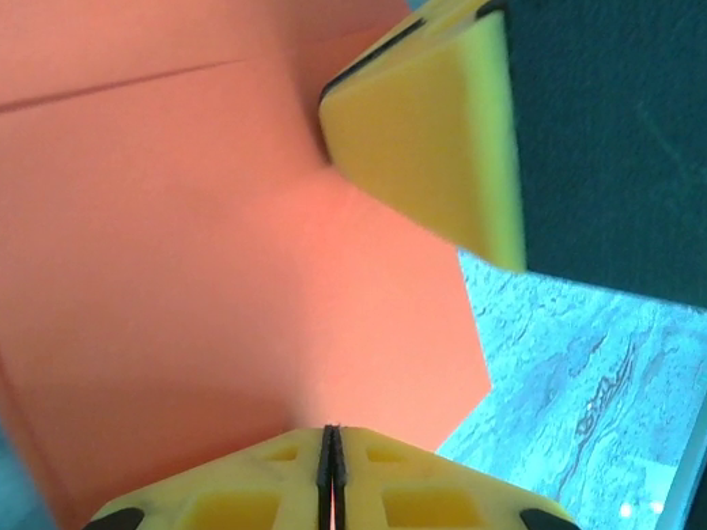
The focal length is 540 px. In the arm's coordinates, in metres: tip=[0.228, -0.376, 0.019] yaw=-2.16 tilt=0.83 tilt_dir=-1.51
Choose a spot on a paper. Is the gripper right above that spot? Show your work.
Paper: pixel (154, 269)
Spot straight below the gripper: (308, 447)
Gap right in the image ≈ -0.030 m
Gap up in the image ≈ 0.033 m
Image right, in the arm's axes = (cos(yaw), sin(yaw)) = (cos(-2.16), sin(-2.16)) = (-0.556, -0.831)
Image up, in the arm's axes = (-sin(yaw), cos(yaw)) = (0.831, -0.556)
Move = gap right · image right + gap up · image up = -0.030 · (-0.556, -0.831) + 0.033 · (0.831, -0.556) = (0.044, 0.007) m
Goal = tip + move = (0.228, -0.376) + (0.044, 0.007) = (0.272, -0.369) m
Length of the move = √(0.044² + 0.007²) = 0.045 m
Lined up (within 0.02 m)? 0.045 ≥ 0.02, so no
